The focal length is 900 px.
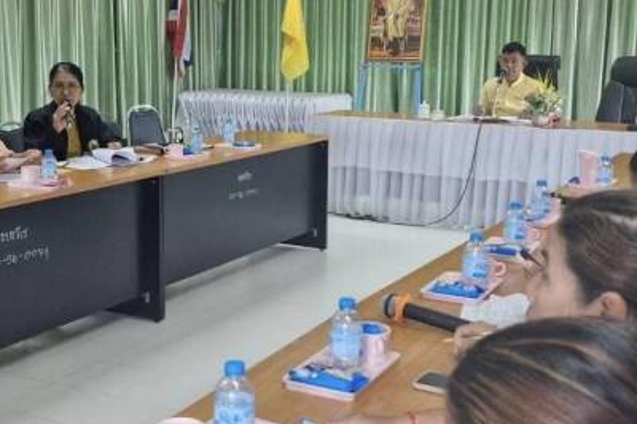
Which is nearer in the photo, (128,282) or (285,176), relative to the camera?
(128,282)

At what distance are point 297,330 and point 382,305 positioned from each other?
185 centimetres

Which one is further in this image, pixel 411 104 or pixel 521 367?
pixel 411 104

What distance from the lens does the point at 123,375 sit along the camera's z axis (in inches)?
137

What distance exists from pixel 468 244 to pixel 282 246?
3088mm

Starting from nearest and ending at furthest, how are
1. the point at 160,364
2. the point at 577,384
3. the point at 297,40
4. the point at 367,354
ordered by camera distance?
1. the point at 577,384
2. the point at 367,354
3. the point at 160,364
4. the point at 297,40

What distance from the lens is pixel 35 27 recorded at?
637cm

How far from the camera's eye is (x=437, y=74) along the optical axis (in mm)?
7863

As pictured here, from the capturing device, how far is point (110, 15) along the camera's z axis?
7.14 metres

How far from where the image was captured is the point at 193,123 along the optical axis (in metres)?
8.00

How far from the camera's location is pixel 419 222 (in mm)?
6178

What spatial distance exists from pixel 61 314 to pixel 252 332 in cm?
84

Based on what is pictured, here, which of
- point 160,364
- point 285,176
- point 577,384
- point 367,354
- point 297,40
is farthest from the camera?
point 297,40

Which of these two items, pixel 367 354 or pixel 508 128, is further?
pixel 508 128

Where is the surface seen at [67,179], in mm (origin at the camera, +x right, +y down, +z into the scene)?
(-1039, -135, 3652)

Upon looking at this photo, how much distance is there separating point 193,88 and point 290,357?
22.0 feet

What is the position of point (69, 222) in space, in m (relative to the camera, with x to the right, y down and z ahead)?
(-1.03, 0.04, 3.65)

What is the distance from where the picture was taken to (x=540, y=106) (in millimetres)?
5783

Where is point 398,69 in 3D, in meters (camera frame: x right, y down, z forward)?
(0.70, -1.27, 8.00)

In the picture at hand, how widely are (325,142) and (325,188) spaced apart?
0.94ft

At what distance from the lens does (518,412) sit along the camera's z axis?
2.62 ft

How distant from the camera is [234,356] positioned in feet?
12.2

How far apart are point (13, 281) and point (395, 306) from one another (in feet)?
6.15
